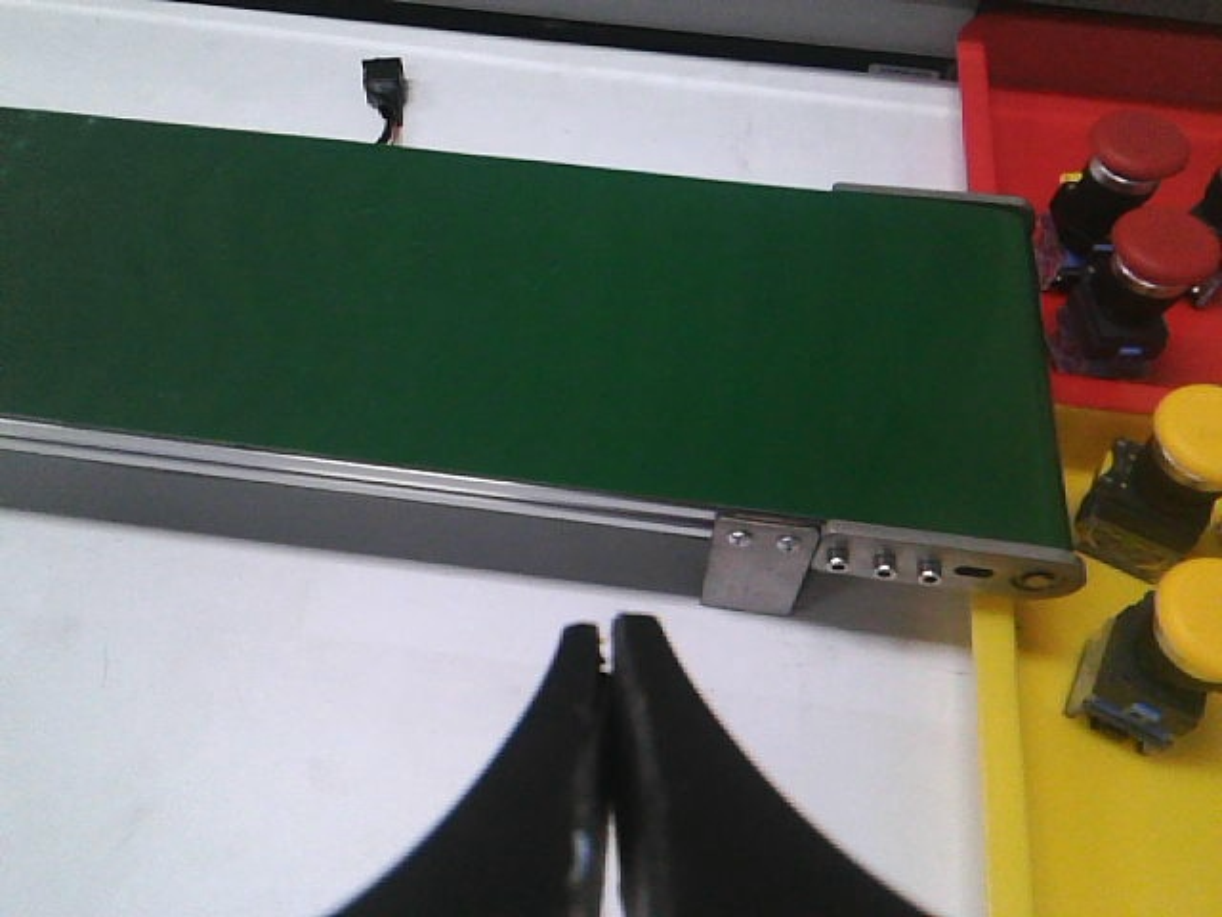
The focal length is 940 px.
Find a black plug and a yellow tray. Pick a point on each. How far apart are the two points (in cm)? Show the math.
Black plug: pixel (384, 71), depth ≈ 49.9 cm
Yellow tray: pixel (1104, 830), depth ≈ 31.0 cm
Difference in the image plane ≈ 42.6 cm
Depth difference = 49.9 − 31.0 = 18.9 cm
Distance = √(difference in the image plane² + depth difference²) = √(42.6² + 18.9²) = 46.6 cm
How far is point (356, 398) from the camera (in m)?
0.321
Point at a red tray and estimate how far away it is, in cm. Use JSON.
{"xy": [1041, 75], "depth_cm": 50.3}
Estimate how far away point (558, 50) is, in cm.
53.4
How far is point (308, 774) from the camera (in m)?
0.324
